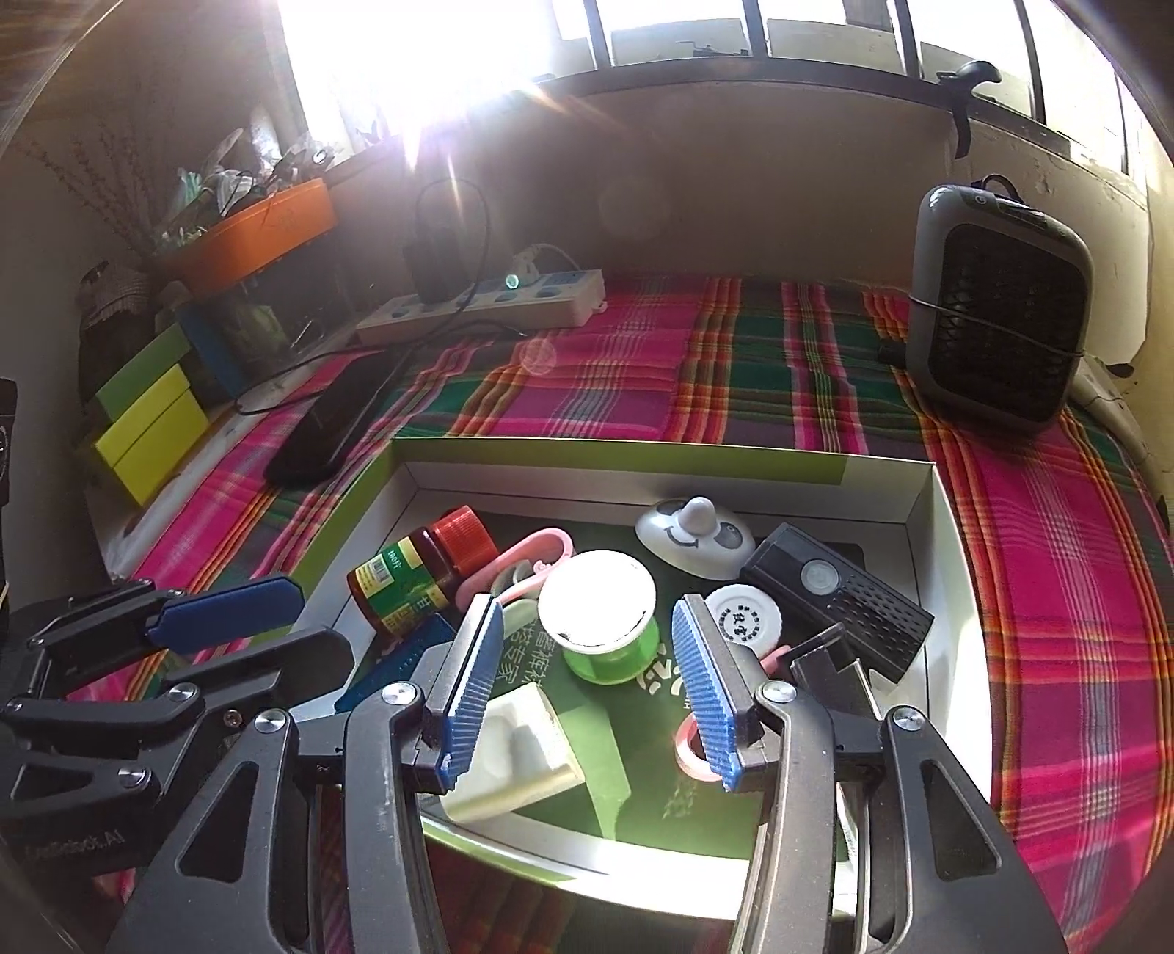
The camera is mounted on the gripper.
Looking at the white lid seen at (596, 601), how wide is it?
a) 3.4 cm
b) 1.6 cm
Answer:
a
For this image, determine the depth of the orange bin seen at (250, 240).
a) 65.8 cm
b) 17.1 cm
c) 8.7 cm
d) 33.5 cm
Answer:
d
